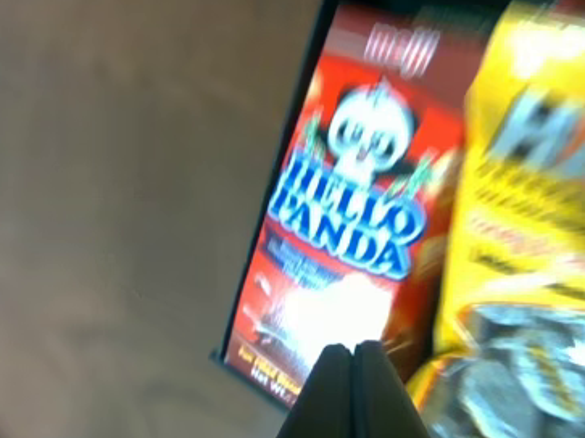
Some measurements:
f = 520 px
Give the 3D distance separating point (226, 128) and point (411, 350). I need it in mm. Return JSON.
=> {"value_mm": 208}
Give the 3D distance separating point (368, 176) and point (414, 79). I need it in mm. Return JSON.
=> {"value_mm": 34}
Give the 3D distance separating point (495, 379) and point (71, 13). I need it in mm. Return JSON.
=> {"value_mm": 439}
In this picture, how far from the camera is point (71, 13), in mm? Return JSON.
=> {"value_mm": 443}
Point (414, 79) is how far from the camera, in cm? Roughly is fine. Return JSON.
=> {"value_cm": 16}
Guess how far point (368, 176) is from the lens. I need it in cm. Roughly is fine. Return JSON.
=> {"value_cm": 17}
